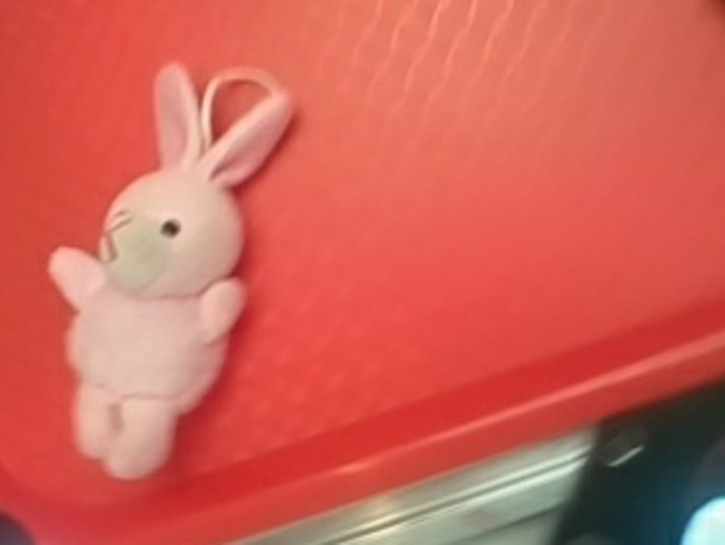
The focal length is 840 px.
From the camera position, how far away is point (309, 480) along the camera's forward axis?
0.221 m

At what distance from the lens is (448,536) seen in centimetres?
23.1

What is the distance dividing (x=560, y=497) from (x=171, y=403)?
4.23 inches

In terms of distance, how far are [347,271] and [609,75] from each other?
0.088 meters

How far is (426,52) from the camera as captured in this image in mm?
228

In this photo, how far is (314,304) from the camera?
23.4 cm

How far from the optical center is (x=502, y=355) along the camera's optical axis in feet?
0.741

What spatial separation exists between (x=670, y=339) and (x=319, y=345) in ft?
0.305

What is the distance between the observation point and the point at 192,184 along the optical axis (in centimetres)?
22.2

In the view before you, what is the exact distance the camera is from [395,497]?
23.2 cm

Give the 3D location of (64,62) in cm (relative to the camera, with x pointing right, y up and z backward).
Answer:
(-8.7, 6.1, -24.5)

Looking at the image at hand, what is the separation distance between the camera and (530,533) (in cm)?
22.8

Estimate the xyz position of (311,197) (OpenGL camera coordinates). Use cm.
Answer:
(-1.4, 2.1, -23.4)

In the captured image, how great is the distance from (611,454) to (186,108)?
0.145 m

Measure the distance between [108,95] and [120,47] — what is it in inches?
0.57

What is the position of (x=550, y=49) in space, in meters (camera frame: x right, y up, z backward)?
(0.050, 0.060, -0.223)

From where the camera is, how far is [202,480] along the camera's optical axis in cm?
23.6

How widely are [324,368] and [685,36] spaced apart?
0.432 ft
